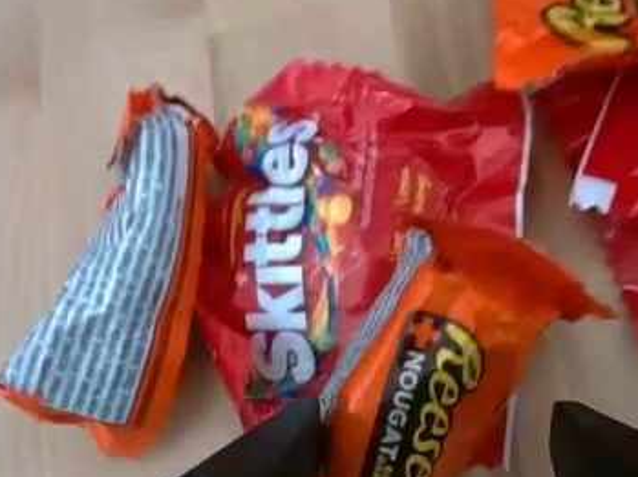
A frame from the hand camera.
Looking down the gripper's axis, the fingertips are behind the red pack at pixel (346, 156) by 3 centimetres.
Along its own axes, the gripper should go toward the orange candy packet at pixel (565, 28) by 2 centimetres to the right and 7 centimetres up.
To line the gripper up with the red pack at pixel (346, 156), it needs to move 2 centimetres to the left.
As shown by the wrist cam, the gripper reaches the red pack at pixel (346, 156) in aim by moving up.
